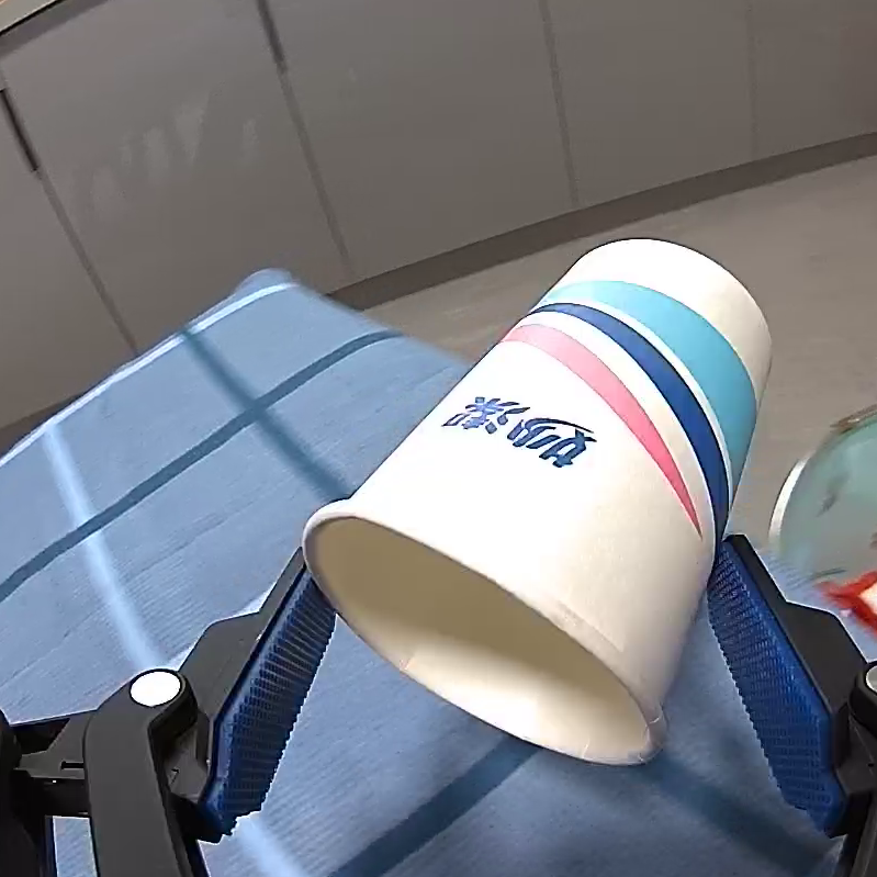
Question: Determine the physical width of the white paper cup.
Answer: Approx. 1.9 inches

